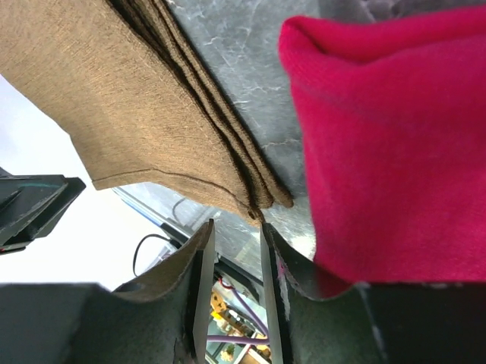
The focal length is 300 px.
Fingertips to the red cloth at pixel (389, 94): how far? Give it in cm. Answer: 11.0
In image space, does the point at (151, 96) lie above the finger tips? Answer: yes
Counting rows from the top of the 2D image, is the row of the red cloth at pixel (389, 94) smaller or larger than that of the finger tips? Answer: smaller
